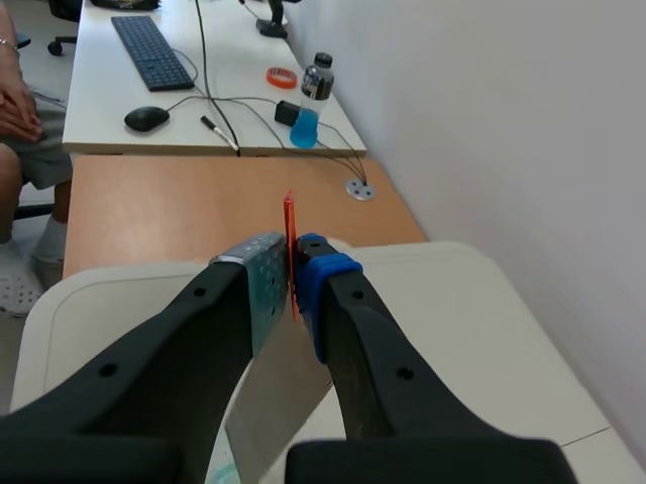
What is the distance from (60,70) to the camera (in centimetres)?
206.2

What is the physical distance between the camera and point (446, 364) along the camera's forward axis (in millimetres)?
423

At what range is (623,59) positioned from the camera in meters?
0.508

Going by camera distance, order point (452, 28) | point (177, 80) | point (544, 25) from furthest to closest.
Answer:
point (177, 80) → point (452, 28) → point (544, 25)

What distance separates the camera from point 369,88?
3.471 feet

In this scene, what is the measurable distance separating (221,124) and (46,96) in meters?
0.532

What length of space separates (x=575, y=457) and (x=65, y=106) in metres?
1.323

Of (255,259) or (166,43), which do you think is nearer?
(255,259)

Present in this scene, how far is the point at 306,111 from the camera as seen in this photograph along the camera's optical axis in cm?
95.1

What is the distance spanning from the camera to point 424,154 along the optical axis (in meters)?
0.882

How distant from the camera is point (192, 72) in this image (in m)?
1.079

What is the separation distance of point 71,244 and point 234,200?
301mm

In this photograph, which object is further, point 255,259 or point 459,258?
point 459,258

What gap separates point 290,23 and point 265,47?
0.973 feet

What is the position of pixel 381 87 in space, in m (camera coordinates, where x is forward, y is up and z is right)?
(1.012, 0.393, 0.134)

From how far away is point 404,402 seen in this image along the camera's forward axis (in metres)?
0.059

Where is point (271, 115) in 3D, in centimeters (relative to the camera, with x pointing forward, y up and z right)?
(104.0, 32.8, -15.2)
